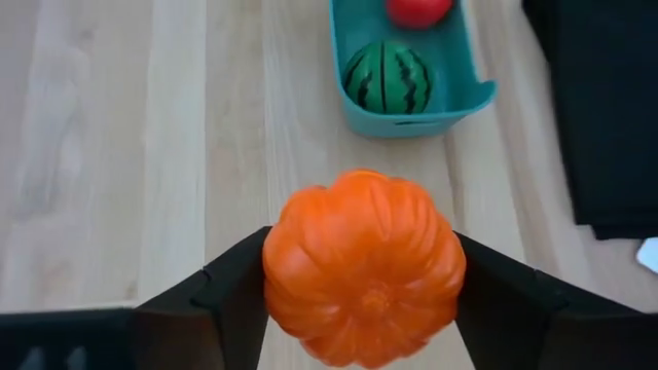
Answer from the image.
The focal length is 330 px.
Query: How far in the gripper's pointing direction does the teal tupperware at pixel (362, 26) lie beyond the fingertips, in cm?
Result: 21.8 centimetres.
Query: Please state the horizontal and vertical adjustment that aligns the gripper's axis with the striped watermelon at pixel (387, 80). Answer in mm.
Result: Right: 25 millimetres, then up: 47 millimetres.
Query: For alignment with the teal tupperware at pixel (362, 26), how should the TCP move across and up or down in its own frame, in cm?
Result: Right: 1.5 centimetres, then up: 8.9 centimetres.
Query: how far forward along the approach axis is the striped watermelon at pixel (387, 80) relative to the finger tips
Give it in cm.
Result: 12.6 centimetres.
